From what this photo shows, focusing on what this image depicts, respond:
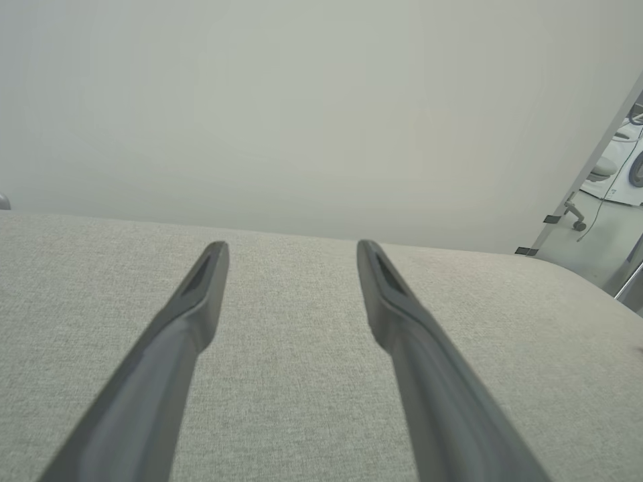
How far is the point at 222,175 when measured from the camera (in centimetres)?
61.0

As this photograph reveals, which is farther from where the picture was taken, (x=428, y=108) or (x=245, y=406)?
(x=428, y=108)

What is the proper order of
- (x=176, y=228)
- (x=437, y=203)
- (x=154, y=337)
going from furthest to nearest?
(x=437, y=203) > (x=176, y=228) > (x=154, y=337)

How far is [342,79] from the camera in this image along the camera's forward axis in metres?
0.56

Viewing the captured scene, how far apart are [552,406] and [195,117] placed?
0.60 meters

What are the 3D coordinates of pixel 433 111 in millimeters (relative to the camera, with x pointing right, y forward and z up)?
(207, 625, 242)

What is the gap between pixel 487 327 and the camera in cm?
37.4

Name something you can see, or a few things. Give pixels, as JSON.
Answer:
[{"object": "washing machine", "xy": [641, 163]}]

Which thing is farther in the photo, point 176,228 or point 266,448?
point 176,228

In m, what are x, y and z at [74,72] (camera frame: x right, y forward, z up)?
(-0.399, 0.463, 0.274)

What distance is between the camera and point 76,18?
0.43 meters

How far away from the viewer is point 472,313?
1.278 feet

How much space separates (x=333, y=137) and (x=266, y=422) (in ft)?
1.68

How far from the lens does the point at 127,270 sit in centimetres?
29.3

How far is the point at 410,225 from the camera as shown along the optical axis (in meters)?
0.76

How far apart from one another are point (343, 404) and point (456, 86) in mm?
588

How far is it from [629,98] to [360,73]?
0.56 metres

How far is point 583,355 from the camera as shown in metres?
0.39
